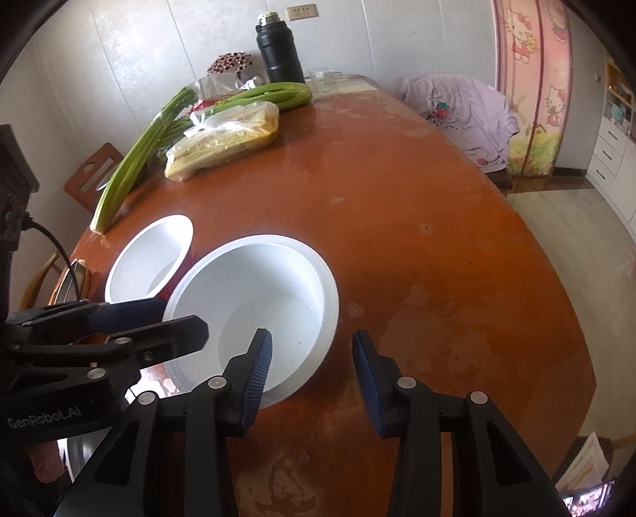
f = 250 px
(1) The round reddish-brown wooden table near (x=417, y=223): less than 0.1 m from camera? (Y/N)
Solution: N
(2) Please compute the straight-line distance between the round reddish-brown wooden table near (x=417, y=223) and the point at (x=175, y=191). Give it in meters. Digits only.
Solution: 0.385
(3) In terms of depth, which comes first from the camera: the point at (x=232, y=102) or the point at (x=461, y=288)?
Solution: point at (x=461, y=288)
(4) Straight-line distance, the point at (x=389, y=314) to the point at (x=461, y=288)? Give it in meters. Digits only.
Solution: 0.061
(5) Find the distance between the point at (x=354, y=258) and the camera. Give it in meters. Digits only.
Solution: 0.199
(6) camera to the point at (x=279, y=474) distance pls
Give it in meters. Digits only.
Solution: 0.112
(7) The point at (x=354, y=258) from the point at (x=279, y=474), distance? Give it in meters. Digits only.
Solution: 0.170
